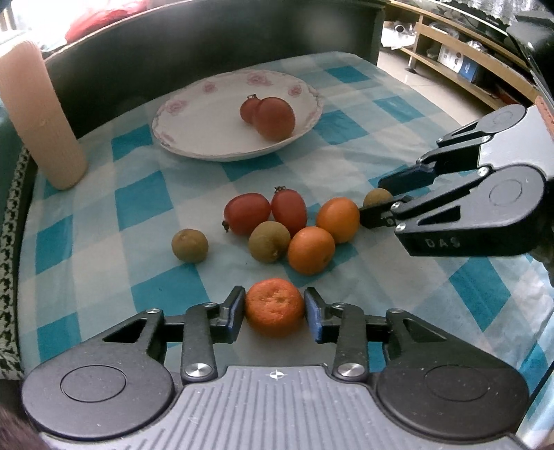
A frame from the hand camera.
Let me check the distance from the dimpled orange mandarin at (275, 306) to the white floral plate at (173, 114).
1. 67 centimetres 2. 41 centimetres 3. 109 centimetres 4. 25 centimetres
4.
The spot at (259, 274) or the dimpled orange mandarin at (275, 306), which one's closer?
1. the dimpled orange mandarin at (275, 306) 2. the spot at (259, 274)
1.
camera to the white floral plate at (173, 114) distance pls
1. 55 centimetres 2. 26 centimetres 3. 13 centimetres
2.
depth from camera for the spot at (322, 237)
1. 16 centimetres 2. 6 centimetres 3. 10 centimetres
1.
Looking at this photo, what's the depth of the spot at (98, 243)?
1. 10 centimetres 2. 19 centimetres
2.
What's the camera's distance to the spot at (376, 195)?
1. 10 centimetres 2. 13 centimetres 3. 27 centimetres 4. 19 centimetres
4.
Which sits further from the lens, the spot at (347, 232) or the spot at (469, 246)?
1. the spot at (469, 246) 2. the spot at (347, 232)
2.
